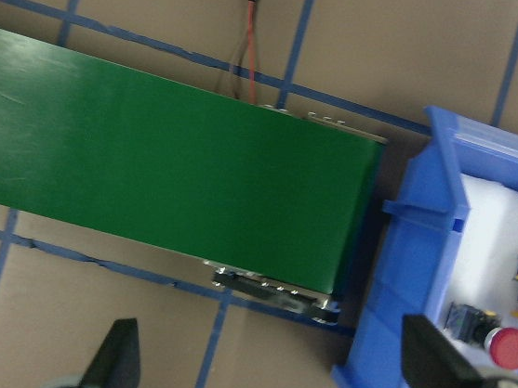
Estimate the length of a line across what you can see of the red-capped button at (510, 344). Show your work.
True size ≈ 3.6 cm
Opposite edges: (510, 328), (510, 368)
Size in the image = 368 - 328 = 40 px
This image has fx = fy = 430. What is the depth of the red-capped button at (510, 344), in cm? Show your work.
Depth = focal length · true size / size in the image = 430 · 3.6 / 40 = 38.7 cm
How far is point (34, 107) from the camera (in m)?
0.381
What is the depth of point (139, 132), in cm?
38.8
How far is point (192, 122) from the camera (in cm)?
39.1
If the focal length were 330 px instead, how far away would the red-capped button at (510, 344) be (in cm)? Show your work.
Depth = focal length · true size / size in the image = 330 · 3.6 / 40 = 29.7 cm
